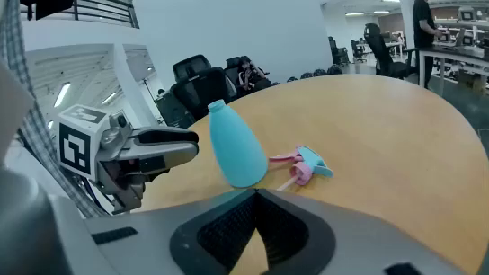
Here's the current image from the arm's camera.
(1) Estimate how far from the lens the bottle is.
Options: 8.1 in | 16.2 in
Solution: 8.1 in
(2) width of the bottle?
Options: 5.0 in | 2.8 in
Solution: 2.8 in
